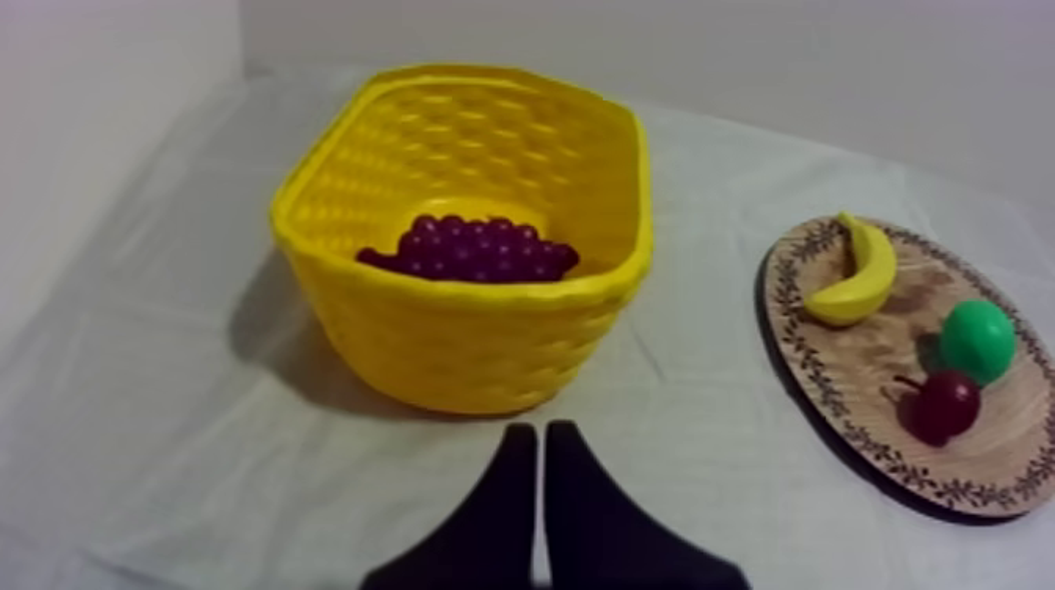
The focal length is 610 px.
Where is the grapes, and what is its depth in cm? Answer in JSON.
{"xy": [468, 248], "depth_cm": 37.4}
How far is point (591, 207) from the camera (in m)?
0.43
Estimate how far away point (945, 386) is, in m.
0.32
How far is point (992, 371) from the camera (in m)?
0.35
